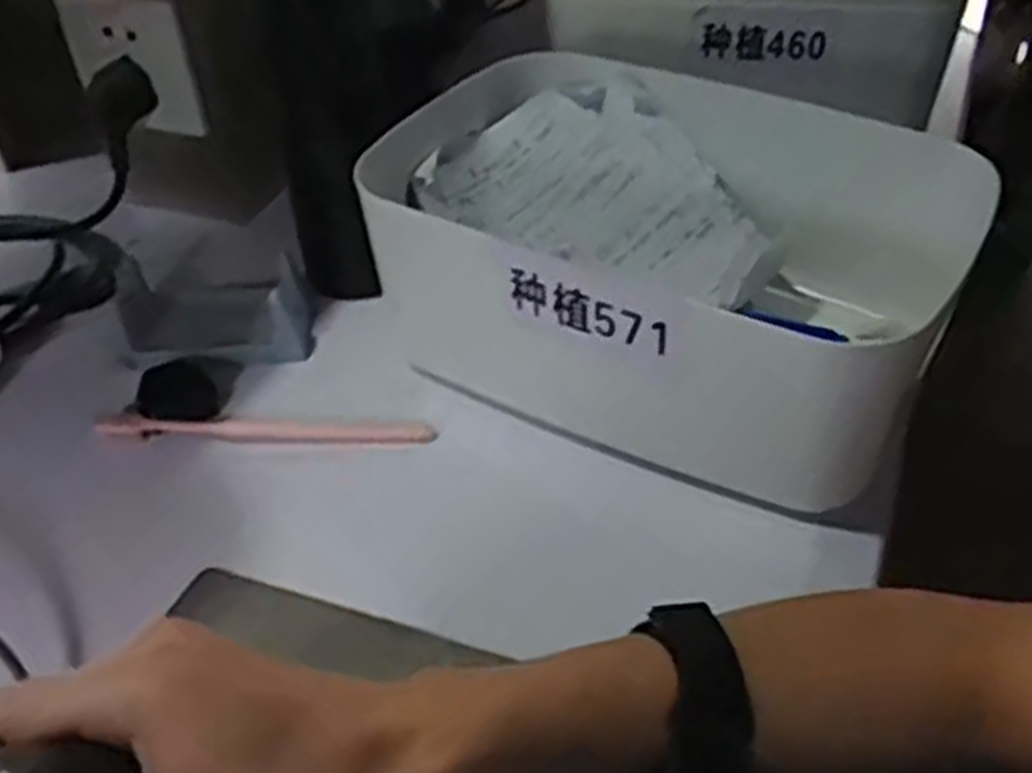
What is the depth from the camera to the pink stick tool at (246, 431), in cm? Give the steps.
Opposite edges: (95, 425), (438, 436)
True size across the view ≈ 18.1 cm
Size in the image = √((438 − 95)² + (436 − 425)²) = 343 px
Focal length ≈ 1060 px
Distance from the camera = focal length × true size / size in the image = 1060 × 18.1 / 343 = 55.9 cm
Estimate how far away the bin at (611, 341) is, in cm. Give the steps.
Opposite edges: (369, 150), (936, 350)
True size across the view ≈ 33.2 cm
Size in the image = √((936 − 369)² + (350 − 150)²) = 601 px
Distance from the camera = focal length × true size / size in the image = 1060 × 33.2 / 601 = 58.6 cm
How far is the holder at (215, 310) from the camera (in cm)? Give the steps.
Opposite edges: (116, 310), (315, 310)
True size across the view ≈ 11.7 cm
Size in the image = 315 − 116 = 199 px
Distance from the camera = focal length × true size / size in the image = 1060 × 11.7 / 199 = 62.3 cm
